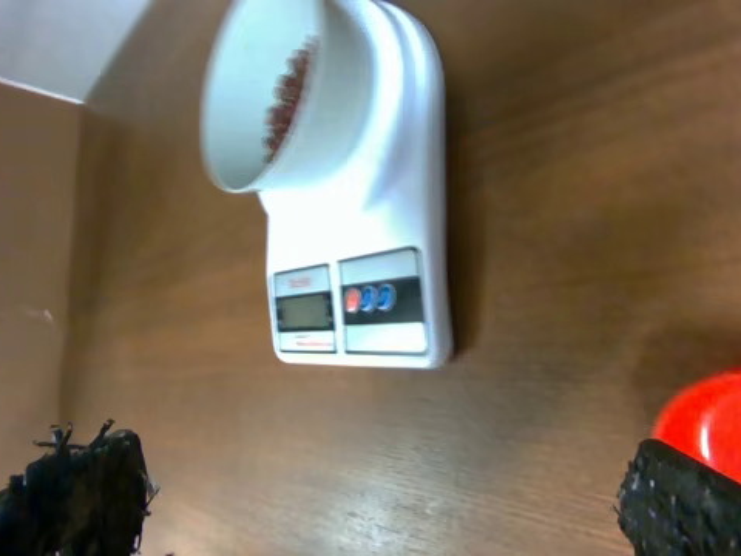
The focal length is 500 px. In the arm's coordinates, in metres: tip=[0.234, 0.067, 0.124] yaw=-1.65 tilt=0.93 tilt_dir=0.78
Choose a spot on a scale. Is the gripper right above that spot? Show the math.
Scale: pixel (346, 178)
Going straight down, the gripper lands at: (652, 400)
Gap right in the image ≈ -0.138 m
Gap up in the image ≈ 0.109 m
Image right, in the arm's axes = (cos(yaw), sin(yaw)) = (cos(-1.65), sin(-1.65)) = (-0.079, -0.997)
Image up, in the arm's axes = (-sin(yaw), cos(yaw)) = (0.997, -0.079)
Move = gap right * image right + gap up * image up = -0.138 * (-0.079, -0.997) + 0.109 * (0.997, -0.079) = (0.120, 0.129) m
Goal = tip + move = (0.234, 0.067) + (0.120, 0.129) = (0.354, 0.196) m
Distance to move = sqrt(0.120^2 + 0.129^2) = 0.176 m
Lined up (within 0.02 m)? 0.176 >= 0.02, so no
